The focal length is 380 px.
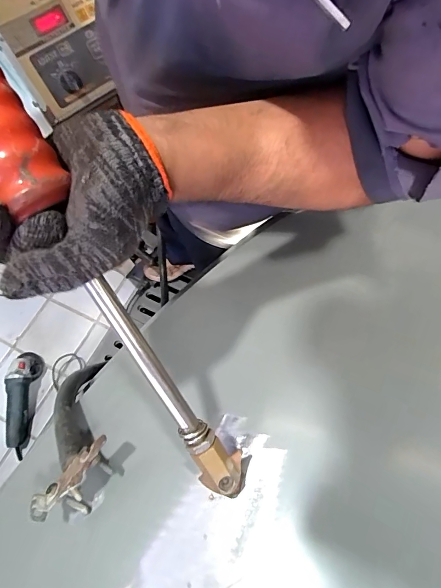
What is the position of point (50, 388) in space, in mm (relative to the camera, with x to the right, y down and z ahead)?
(-569, 315, 1286)

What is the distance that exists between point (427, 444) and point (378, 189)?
1.345 ft

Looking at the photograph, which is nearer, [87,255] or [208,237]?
[87,255]

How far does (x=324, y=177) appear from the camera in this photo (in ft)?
0.949

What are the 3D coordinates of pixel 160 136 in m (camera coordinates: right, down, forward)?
(-0.039, -0.105, 0.256)

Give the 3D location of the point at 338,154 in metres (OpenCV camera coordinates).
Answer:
(0.086, -0.102, 0.280)

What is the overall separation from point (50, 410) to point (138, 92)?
1.168 meters

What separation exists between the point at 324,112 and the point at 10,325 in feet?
4.361

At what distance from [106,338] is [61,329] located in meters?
0.207

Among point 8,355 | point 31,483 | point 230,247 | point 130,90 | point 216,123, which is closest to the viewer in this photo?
point 216,123

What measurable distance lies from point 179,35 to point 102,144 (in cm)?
11.8

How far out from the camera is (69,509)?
34.6cm

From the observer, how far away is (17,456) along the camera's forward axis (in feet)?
3.858

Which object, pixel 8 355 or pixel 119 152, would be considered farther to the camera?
pixel 8 355

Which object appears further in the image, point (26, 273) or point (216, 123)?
point (216, 123)

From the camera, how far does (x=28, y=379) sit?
1239 mm

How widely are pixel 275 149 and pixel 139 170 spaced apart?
3.86 inches

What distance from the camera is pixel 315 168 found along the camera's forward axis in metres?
0.282

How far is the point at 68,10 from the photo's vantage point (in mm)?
728

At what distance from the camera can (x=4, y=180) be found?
0.221 metres

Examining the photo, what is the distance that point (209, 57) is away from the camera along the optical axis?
0.285 metres

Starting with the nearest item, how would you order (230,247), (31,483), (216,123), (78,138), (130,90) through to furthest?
(78,138), (216,123), (130,90), (230,247), (31,483)

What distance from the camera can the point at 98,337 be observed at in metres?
1.348
